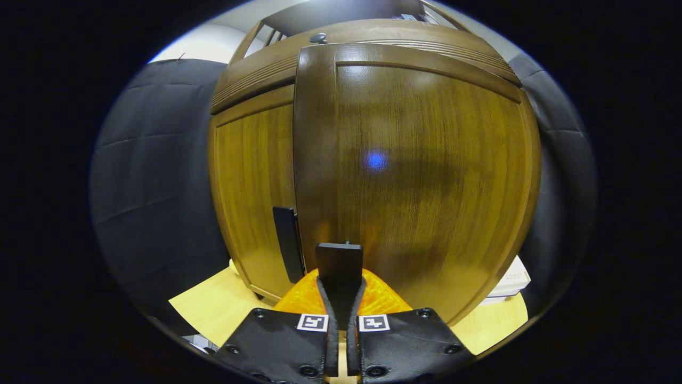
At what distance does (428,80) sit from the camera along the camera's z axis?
8.4 centimetres

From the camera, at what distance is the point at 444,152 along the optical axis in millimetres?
98

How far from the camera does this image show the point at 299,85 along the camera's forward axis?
0.106 meters

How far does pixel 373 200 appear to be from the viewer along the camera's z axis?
0.124 metres

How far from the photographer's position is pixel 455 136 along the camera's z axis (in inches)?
3.61

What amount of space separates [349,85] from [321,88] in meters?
0.022

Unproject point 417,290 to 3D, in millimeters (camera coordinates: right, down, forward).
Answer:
(75, 107, 135)

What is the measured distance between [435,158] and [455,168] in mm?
18

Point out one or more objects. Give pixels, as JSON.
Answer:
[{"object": "drawer knob", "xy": [318, 37]}]

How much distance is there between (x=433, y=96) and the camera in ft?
0.285

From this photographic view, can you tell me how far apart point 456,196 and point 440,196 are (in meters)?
0.013

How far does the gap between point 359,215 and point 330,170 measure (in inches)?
1.77

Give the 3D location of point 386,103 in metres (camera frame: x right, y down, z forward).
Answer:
(0.030, -0.073, 0.099)

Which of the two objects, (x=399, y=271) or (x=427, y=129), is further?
(x=399, y=271)

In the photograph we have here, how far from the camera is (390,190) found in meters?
0.118

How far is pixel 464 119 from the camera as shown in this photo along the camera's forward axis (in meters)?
0.085
